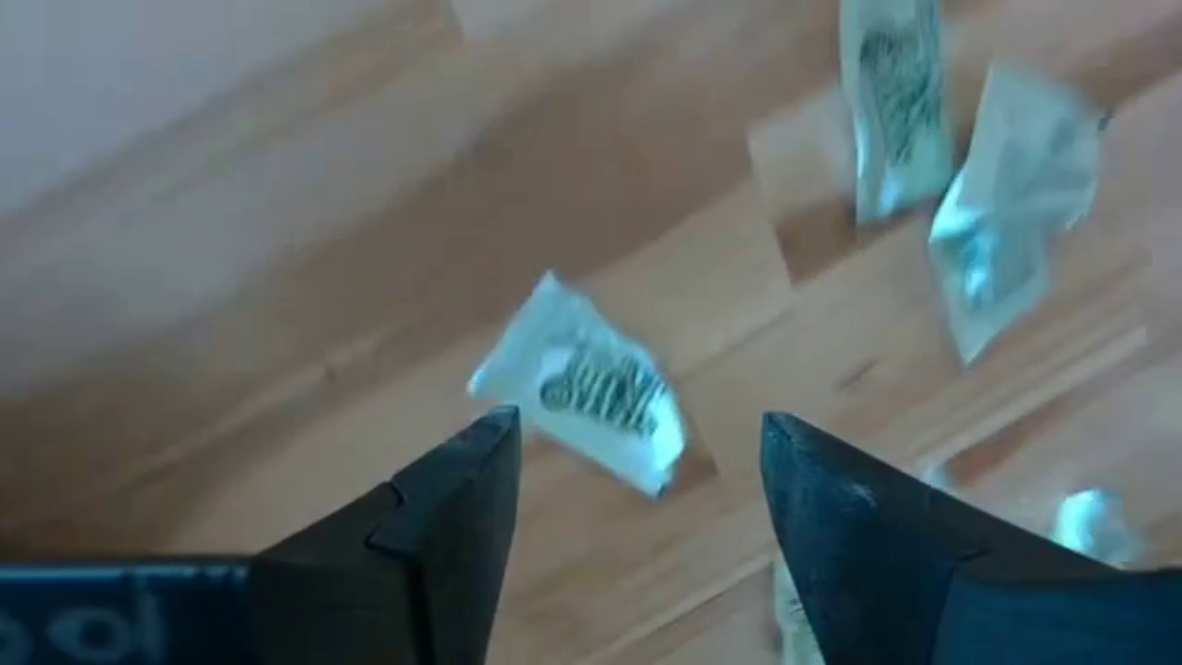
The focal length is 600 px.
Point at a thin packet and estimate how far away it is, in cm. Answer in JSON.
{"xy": [1020, 196], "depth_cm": 16.2}
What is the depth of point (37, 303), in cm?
11.8
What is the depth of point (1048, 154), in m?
0.16
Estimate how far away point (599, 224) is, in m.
0.14
